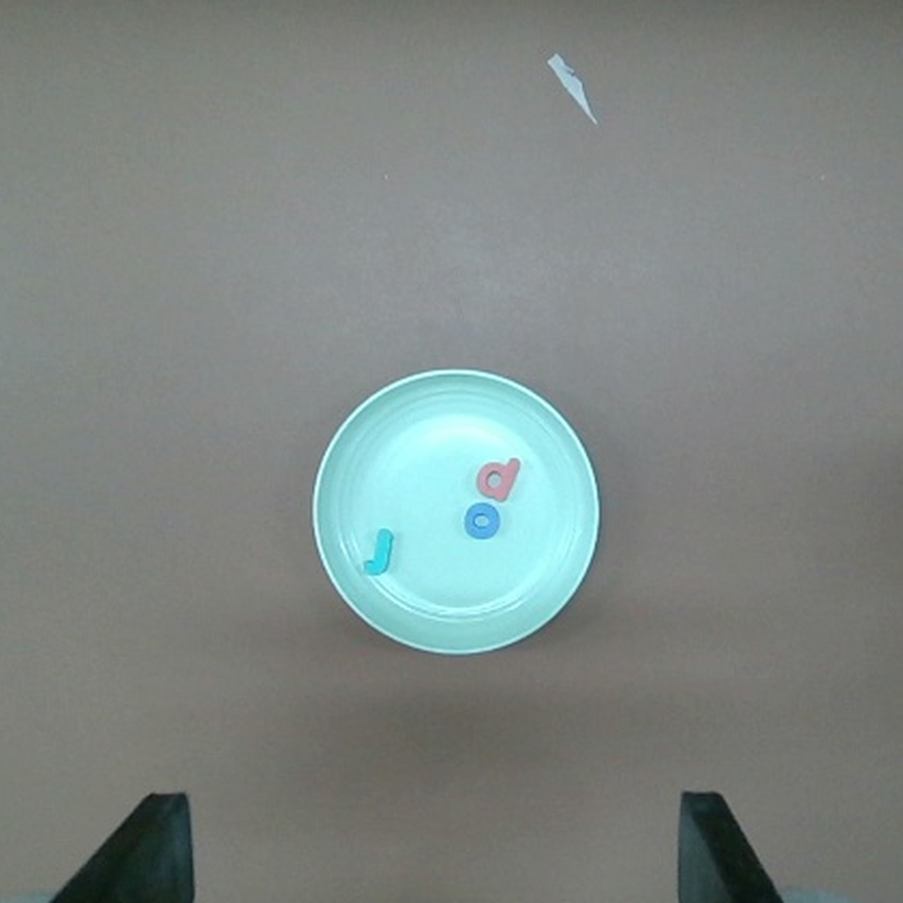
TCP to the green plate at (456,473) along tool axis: 43 cm.
